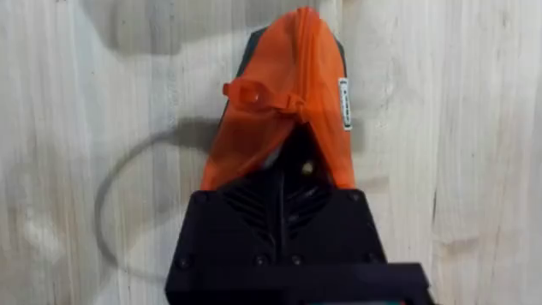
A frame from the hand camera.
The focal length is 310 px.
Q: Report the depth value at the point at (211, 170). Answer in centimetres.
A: Roughly 20.9 centimeters from the viewpoint.
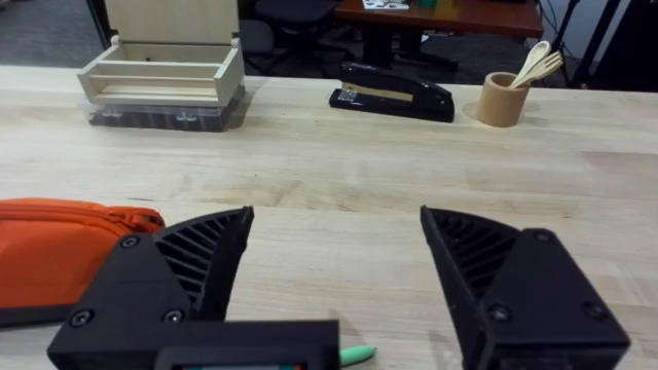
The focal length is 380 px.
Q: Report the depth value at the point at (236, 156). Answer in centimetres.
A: Roughly 47.8 centimeters from the viewpoint.
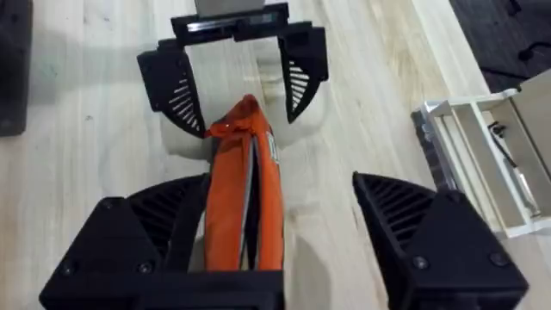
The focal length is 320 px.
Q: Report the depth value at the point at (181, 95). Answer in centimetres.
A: Roughly 31.2 centimeters from the viewpoint.
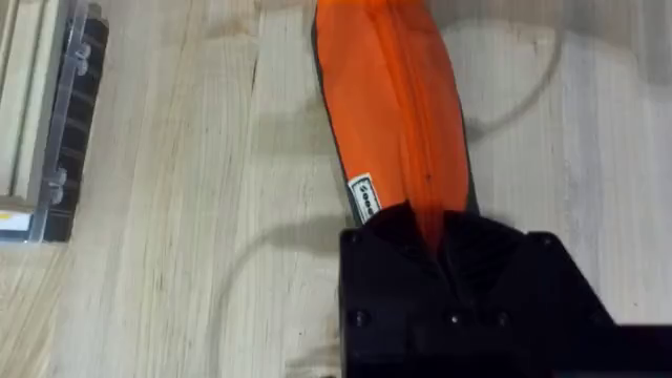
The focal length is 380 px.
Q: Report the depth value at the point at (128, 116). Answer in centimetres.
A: Roughly 31.9 centimeters from the viewpoint.
